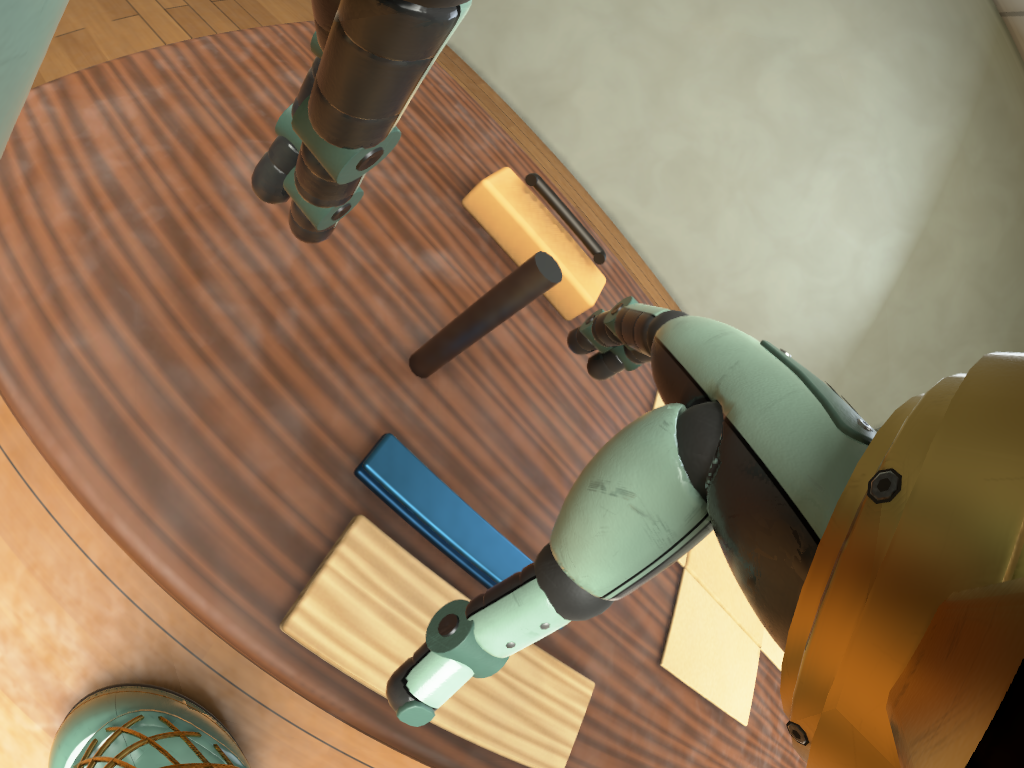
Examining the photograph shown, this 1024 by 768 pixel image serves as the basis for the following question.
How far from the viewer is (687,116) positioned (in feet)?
7.012

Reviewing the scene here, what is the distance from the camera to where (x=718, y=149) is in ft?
7.149

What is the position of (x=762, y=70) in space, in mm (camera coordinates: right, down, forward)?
(1255, -1571, 1816)

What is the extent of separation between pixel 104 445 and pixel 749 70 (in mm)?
2704

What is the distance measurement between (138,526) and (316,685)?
122 mm

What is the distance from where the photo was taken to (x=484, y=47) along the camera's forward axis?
2279 mm

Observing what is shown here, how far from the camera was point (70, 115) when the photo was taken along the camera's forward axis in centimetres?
19.5

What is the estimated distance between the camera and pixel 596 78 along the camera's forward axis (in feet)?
7.189

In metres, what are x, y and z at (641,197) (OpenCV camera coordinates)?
(0.739, -1.064, 2.530)

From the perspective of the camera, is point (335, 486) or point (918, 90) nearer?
point (335, 486)

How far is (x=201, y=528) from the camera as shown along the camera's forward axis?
0.198m

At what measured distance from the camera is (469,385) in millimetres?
357

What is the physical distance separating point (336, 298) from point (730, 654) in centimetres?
53.8

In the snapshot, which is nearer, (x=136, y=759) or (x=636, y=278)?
(x=136, y=759)

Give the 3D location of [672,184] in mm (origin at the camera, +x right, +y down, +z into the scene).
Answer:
(892, -1108, 2408)

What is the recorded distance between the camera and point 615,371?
0.189 metres

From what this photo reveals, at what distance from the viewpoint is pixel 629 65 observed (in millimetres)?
2080

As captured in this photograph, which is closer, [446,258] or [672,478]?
[672,478]

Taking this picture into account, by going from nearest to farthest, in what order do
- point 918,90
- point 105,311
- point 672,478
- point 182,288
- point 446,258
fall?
point 672,478 < point 105,311 < point 182,288 < point 446,258 < point 918,90

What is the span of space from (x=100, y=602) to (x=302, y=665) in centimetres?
82.7

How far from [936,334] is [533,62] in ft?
9.577

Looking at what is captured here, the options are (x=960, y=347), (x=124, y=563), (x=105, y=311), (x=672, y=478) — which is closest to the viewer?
(x=672, y=478)

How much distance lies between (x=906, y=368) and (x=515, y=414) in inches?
127.41
